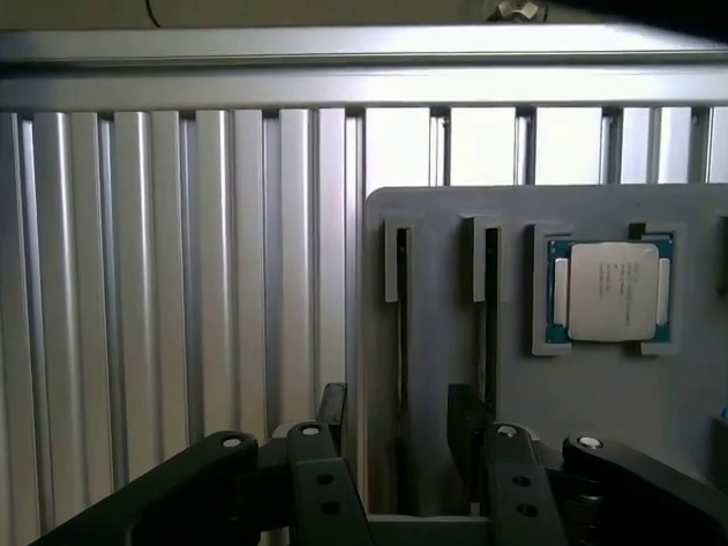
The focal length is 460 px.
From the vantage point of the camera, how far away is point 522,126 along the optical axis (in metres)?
0.213

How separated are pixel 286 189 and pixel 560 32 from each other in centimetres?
14.6

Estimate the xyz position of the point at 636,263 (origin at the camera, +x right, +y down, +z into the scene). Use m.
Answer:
(0.115, -0.004, 0.191)

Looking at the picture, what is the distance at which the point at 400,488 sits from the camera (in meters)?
0.212

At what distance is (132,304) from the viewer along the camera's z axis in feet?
0.727

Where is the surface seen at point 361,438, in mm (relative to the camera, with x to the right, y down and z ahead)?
(-1, 81, 221)

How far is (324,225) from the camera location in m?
0.217

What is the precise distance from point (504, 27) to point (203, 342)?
0.675 feet

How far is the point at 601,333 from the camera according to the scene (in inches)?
7.63

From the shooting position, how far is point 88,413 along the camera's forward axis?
0.741ft

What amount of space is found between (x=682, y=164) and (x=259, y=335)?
0.216m

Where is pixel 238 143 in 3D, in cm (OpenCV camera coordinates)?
(-6.0, -6.2, 21.6)

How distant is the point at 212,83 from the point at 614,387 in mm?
236

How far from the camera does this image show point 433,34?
208mm

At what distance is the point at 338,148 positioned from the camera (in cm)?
21.5

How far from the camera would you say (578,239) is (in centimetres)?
19.6

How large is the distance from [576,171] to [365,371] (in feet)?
0.448

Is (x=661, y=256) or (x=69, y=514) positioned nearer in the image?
(x=661, y=256)

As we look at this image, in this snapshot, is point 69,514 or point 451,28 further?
point 69,514

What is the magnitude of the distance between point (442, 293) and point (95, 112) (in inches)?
7.36
